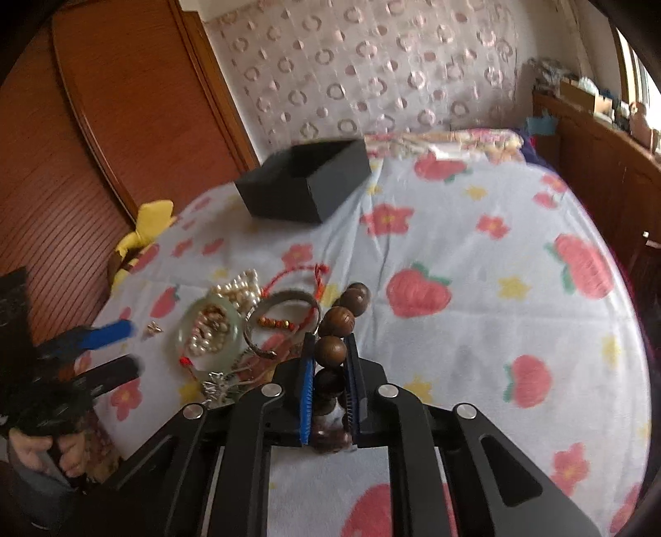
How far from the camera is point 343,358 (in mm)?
100

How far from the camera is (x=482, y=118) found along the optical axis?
1410mm

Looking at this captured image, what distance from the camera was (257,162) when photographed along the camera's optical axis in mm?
2200

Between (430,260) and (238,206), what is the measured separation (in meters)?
0.311

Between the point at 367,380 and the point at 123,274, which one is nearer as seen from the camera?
the point at 367,380

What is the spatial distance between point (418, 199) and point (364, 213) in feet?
0.208

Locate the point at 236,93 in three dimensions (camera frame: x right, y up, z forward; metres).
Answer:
(-0.822, 1.657, 1.705)

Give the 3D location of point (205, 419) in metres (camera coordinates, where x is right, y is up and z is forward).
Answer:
(-0.038, -0.043, 0.063)

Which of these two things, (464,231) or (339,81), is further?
(339,81)

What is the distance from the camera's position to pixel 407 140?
1090mm

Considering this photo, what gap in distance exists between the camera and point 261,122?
1.915 m

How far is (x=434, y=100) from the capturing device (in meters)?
1.455

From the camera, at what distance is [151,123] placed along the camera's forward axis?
704 mm

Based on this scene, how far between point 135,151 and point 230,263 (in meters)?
0.881

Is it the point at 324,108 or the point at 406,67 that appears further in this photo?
the point at 324,108

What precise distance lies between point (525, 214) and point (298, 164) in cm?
31.9

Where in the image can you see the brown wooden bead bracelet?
(332,352)

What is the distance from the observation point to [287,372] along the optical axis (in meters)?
0.092
